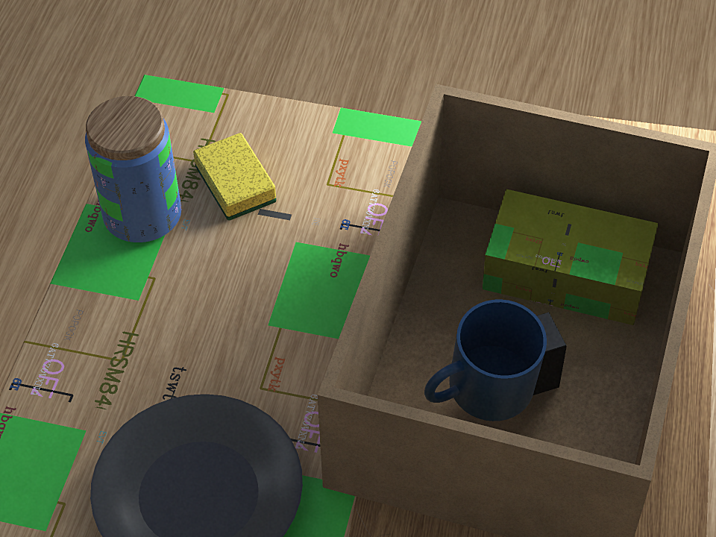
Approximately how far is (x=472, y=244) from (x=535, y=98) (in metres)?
1.448

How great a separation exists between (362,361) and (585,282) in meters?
0.260

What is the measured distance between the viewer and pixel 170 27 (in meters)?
3.169

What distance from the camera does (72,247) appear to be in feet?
5.410

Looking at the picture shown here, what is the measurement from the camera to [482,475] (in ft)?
4.436

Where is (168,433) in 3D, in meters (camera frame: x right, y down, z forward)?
(-0.189, 0.166, 1.493)

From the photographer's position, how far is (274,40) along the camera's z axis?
3.143 metres

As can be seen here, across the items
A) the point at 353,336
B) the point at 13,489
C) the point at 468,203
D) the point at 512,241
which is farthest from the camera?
the point at 468,203

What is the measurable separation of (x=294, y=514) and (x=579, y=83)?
182.2 cm

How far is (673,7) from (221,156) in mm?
1767

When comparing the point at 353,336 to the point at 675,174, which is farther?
the point at 675,174

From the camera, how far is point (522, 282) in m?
1.572

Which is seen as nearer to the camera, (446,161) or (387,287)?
(387,287)

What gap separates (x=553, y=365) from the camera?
4.884 ft

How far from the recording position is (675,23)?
3161 millimetres

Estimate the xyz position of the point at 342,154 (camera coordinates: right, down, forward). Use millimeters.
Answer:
(-18, -132, 1728)

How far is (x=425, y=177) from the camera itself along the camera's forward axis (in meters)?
1.560
